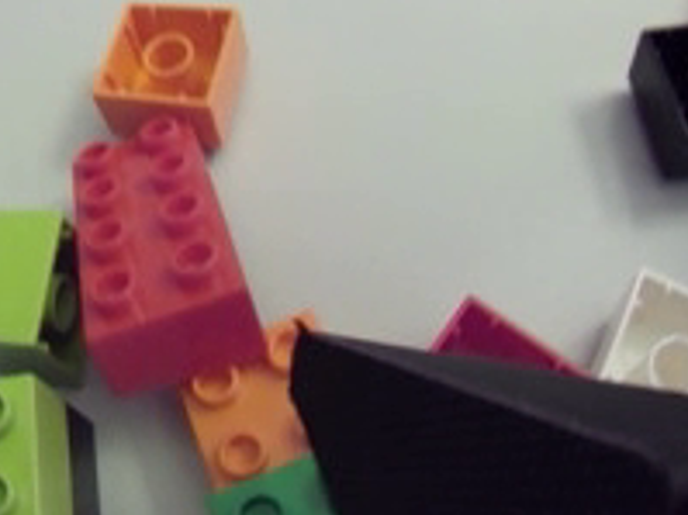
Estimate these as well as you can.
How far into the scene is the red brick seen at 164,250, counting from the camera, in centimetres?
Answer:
15.4 cm.
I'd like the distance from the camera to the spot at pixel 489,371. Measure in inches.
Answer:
3.3 in.
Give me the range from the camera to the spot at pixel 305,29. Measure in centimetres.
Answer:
21.7 cm.
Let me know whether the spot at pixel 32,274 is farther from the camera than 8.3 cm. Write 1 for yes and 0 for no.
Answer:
1
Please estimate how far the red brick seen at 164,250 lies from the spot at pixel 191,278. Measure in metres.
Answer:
0.016 m.
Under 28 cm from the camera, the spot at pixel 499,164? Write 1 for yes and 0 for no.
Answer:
1
